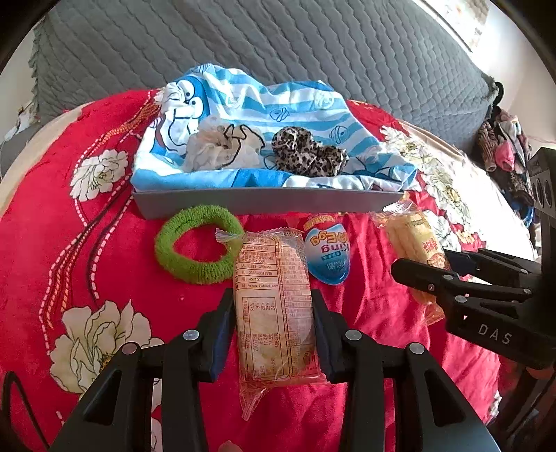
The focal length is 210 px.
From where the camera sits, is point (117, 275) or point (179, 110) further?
point (179, 110)

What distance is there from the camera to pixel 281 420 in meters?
0.115

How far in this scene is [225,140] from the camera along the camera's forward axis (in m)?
0.205

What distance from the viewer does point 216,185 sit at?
0.178 metres

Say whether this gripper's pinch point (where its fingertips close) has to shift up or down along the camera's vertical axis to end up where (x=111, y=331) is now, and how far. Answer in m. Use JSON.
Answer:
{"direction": "down", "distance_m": 0.043}

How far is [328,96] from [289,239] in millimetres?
287

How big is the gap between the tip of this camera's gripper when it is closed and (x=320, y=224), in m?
0.087

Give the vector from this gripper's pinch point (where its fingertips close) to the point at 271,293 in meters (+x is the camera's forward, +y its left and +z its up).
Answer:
(-0.026, 0.001, 0.007)

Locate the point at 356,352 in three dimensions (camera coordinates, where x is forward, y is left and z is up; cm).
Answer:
(6.5, -3.0, -4.1)

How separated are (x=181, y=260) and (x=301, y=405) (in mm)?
151

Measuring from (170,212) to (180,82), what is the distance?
7.79 inches

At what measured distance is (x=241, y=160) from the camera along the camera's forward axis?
0.202 metres

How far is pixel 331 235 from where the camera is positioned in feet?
0.601

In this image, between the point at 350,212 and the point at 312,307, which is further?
the point at 350,212

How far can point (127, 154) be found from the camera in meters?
0.218

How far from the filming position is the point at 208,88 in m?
0.239

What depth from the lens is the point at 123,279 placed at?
151 mm

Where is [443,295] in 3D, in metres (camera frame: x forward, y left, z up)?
(0.097, -0.105, -0.036)

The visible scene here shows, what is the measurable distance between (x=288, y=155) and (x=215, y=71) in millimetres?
195

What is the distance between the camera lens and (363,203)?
0.220 metres

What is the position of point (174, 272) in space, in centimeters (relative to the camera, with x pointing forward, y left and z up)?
(16.0, 8.1, -2.8)

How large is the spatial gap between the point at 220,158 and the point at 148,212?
0.089 meters

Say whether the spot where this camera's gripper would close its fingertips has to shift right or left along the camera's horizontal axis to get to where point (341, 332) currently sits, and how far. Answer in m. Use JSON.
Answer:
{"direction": "right", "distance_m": 0.028}

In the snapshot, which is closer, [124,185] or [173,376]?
[173,376]

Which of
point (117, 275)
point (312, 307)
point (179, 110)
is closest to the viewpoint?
point (312, 307)

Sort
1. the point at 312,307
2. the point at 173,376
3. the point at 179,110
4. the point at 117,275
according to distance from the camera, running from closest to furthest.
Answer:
the point at 173,376 < the point at 312,307 < the point at 117,275 < the point at 179,110

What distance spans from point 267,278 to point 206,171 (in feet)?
0.389
